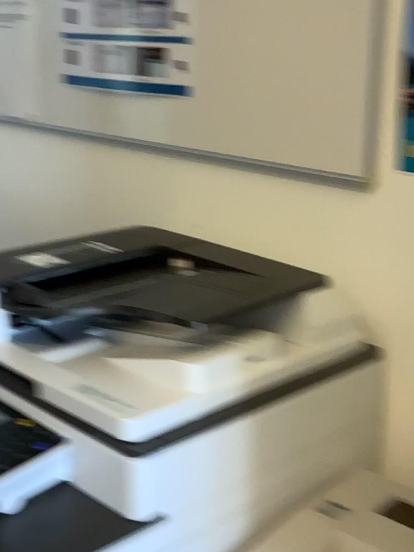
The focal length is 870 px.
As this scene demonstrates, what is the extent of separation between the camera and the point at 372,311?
1.40m

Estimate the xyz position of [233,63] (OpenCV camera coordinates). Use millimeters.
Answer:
(47, -379, 1530)

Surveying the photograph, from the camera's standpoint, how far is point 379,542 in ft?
3.74

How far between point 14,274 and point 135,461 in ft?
1.49

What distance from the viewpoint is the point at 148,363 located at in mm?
1225

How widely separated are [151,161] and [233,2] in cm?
40

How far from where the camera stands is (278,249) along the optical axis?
1.56m

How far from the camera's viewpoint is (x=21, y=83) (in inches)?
79.7

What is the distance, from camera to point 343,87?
137 centimetres

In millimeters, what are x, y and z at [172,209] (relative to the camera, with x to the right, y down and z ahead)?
(-70, -135, 1765)

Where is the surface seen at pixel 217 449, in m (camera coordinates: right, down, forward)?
(0.01, 0.24, 1.22)

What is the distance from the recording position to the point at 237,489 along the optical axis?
47.6 inches

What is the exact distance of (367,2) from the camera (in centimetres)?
128

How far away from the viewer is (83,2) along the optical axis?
175 cm

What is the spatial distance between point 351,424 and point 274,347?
0.67 feet
